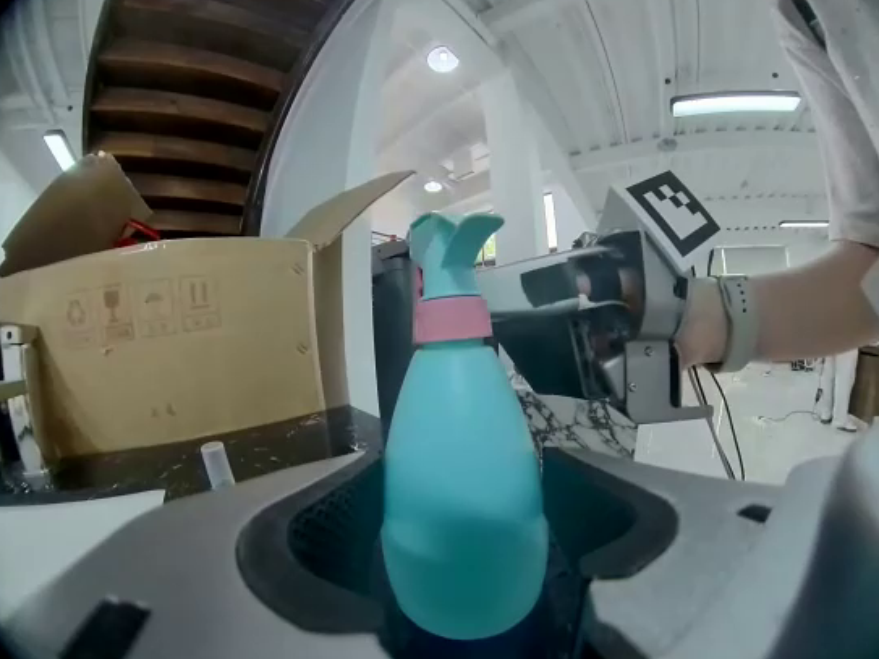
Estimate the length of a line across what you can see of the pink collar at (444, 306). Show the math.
Physical span ~ 2.5 cm
Endpoints: (415, 306), (486, 306)
Span in pixels = 486 - 415 = 71 px
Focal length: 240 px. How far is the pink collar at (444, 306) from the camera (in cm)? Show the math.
Depth = focal length * physical span / span in pixels = 240 * 2.5 / 71 = 8.5 cm
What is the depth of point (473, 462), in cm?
6.9
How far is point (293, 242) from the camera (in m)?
0.31
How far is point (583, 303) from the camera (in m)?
0.13
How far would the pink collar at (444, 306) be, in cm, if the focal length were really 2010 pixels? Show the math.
Depth = focal length * physical span / span in pixels = 2010 * 2.5 / 71 = 70.8 cm
